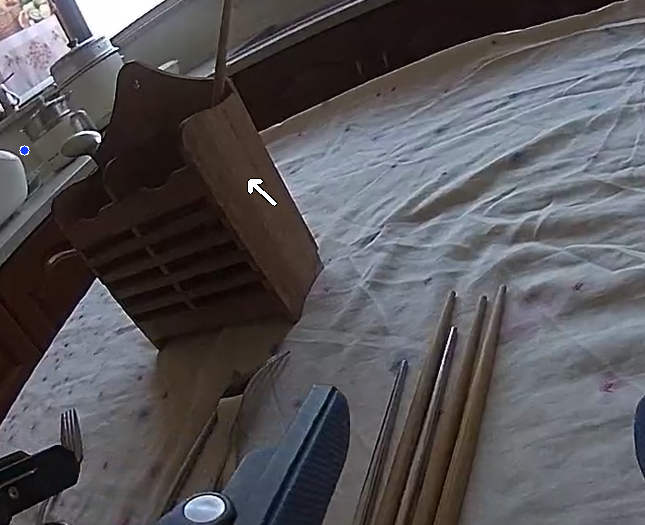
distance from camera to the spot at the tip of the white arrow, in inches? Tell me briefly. That's 13.6 inches.
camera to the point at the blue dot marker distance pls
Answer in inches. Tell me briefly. I'd estimate 65.0 inches.
